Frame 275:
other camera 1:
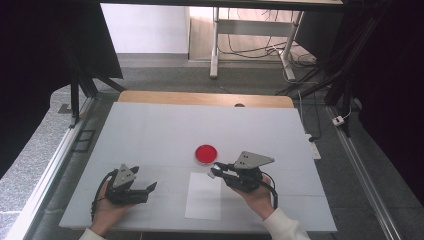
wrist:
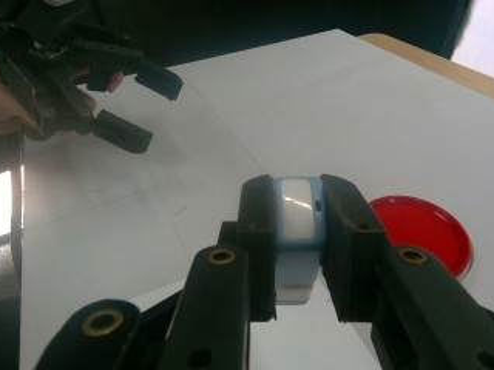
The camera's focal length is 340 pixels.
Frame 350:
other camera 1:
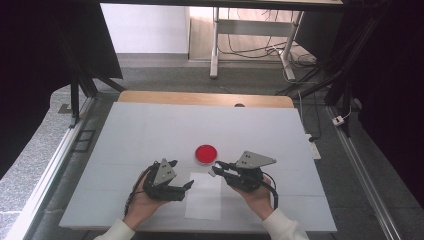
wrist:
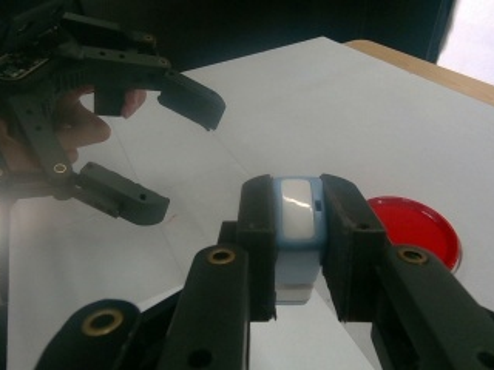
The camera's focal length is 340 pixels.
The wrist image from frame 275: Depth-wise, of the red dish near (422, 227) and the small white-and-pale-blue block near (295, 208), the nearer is the small white-and-pale-blue block.
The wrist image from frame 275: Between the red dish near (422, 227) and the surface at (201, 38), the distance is 107 cm.
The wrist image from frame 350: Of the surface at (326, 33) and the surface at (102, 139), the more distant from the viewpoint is the surface at (326, 33).
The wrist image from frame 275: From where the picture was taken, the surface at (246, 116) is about 38 cm away.
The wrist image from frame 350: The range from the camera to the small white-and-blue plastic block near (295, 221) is 9 cm.
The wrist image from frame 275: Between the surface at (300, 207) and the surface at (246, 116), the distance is 30 cm.
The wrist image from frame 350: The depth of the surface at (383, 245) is 7 cm.
